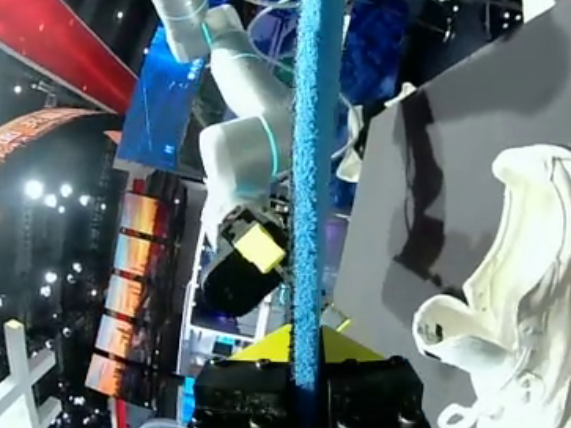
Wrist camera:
Please report the distance between the lens and the spot at <524, 350>. Answer in a sentence.
It's roughly 0.159 meters from the lens.
depth of the spot at <359, 293> relative to the spot at <233, 277>, how much more
Tell me briefly.
By about 0.435 meters.
Could you estimate how far the spot at <170, 357> is from the camera? Tell me briefly.
Depth: 5.997 meters.
What's the distance to the spot at <272, 395> from the camera position? Tell me briefly.
Depth: 0.072 meters.
Tell me how far into the scene the spot at <137, 320> sits, measured from the camera. Tell me briefly.
About 5.898 meters.
